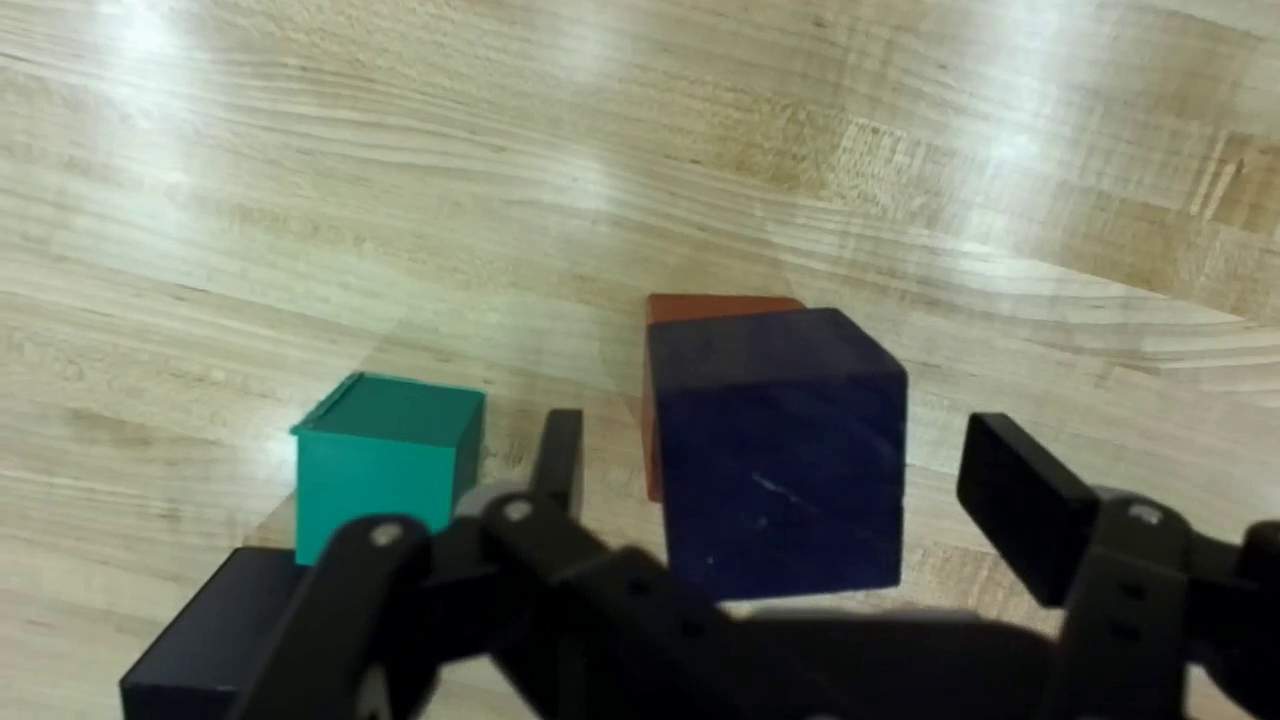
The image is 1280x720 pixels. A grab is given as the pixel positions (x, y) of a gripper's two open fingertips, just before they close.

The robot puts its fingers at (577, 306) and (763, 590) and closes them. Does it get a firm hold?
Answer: Yes

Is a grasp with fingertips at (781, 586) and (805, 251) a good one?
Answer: Yes

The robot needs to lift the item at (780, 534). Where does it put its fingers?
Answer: [[612, 444], [912, 428]]

